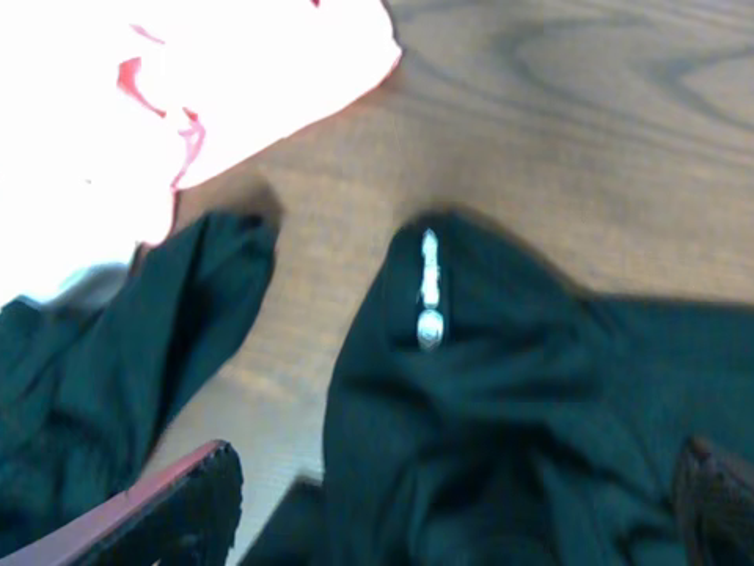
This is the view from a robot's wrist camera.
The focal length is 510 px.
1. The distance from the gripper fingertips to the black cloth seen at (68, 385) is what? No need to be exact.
10 inches
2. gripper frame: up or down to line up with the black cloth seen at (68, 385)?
down
